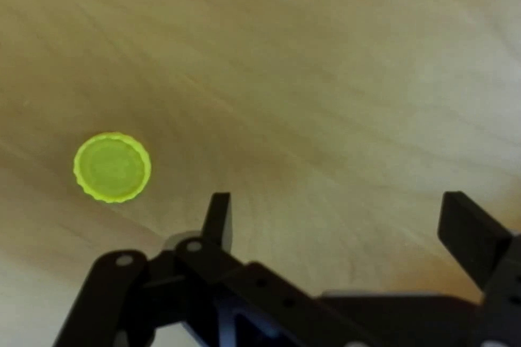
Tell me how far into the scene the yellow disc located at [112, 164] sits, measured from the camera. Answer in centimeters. Roughly 17.3 centimeters.
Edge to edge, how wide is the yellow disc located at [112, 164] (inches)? Roughly 1.3 inches.
